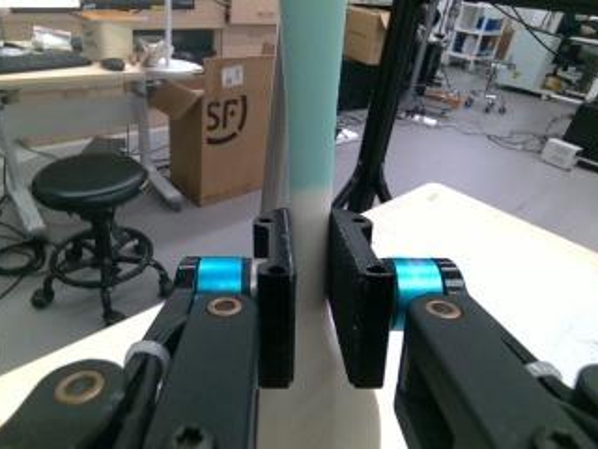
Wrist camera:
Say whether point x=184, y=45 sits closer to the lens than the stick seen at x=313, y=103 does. nope
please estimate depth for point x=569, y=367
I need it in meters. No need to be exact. 0.5 meters
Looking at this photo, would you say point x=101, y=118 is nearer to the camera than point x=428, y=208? nope
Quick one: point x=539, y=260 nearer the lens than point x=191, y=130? yep
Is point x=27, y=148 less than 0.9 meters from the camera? nope
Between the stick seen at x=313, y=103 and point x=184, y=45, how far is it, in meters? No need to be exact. 2.7 meters
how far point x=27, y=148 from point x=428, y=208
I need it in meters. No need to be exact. 2.1 meters
